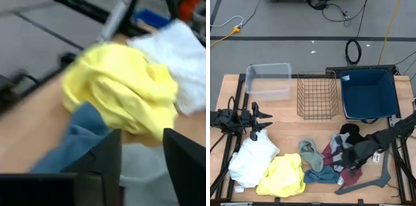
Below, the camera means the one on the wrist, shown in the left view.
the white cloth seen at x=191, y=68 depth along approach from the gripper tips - 31 centimeters
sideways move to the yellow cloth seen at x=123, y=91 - Left by 1 centimeter
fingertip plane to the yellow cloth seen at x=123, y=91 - 16 centimeters
